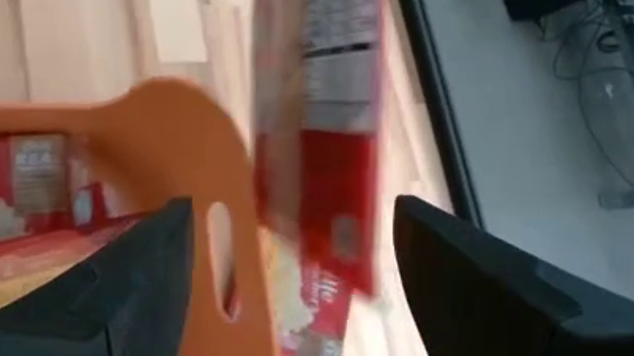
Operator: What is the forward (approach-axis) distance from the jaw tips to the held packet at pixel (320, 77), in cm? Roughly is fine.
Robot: 8 cm
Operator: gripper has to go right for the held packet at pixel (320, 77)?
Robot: yep
